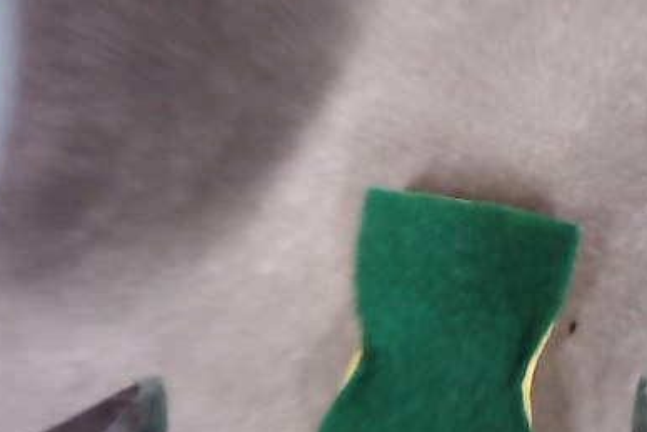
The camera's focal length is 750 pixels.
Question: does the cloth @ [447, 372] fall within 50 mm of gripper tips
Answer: no

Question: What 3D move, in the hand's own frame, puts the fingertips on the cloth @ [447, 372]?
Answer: 14 mm to the right, 43 mm down, 82 mm forward

